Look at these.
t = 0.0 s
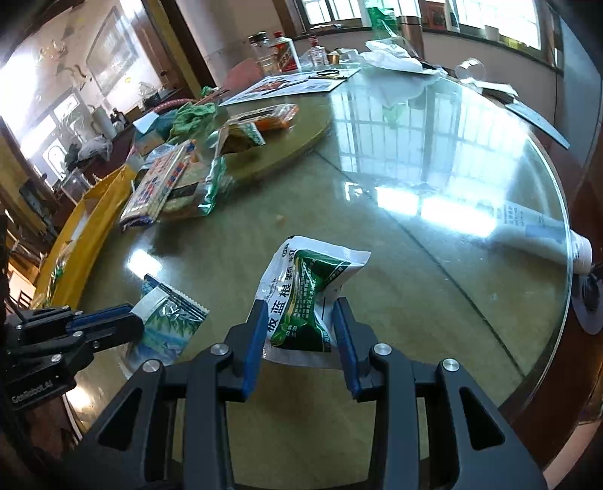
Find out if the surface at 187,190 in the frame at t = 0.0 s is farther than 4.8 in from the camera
Yes
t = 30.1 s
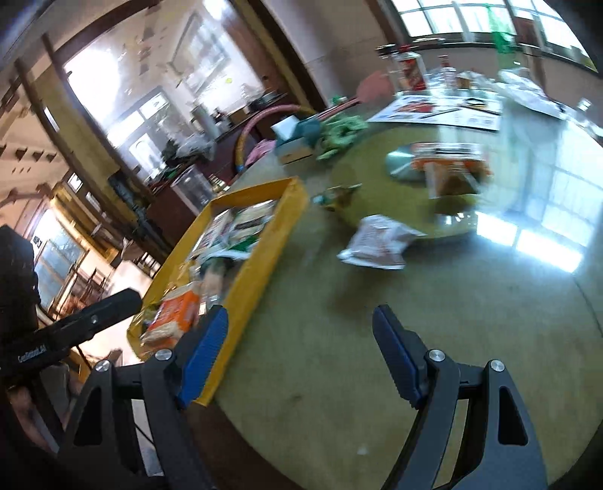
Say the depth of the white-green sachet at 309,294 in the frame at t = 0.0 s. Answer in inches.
4.7
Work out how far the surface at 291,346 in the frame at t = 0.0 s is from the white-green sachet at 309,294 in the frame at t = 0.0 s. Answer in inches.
1.1
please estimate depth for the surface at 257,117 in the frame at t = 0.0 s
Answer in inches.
11.7
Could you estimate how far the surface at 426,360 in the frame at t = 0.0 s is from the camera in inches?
4.7
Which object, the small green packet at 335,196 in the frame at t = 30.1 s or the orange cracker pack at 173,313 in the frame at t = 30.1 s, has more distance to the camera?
small green packet
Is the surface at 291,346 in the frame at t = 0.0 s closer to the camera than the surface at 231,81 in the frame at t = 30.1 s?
Yes
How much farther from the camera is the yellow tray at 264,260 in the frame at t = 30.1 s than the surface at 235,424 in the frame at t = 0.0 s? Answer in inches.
5.3
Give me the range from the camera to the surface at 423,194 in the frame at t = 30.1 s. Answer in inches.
10.6
